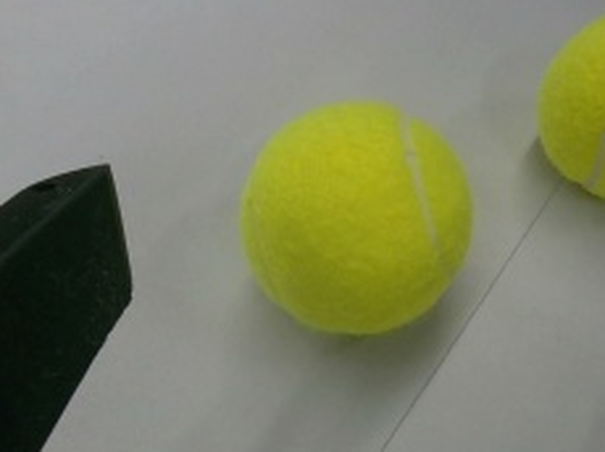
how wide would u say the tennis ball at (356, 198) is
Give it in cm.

Approx. 6.1cm.

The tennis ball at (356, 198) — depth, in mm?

Approx. 137mm.

